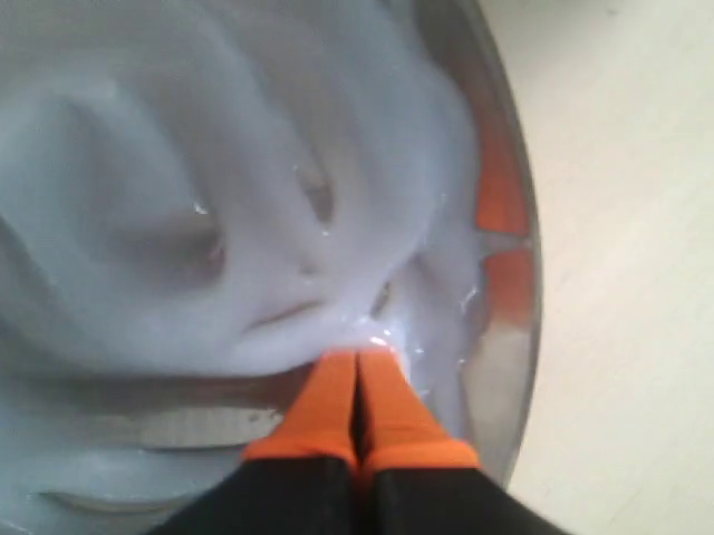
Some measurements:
Q1. In three-dimensional space, how far apart are the spot at 264,217 and the spot at 483,235? Tell me briefly.
A1. They're about 5.2 centimeters apart.

Q2. What's the camera's distance to the spot at 456,97? Tell me briefly.
A2. Looks like 11.7 centimeters.

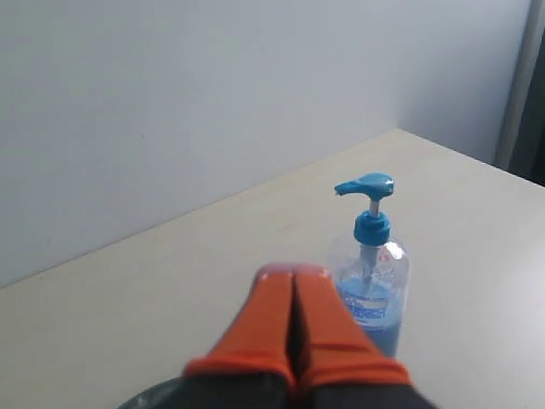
Q3. In three-dimensional space, how far apart are the spot at 84,215 and the spot at 534,245? Tell me briefly.
A3. They're about 68.7 centimeters apart.

Q4. What's the camera's distance to the spot at 525,35? Tell me briefly.
A4. Looks like 143.9 centimeters.

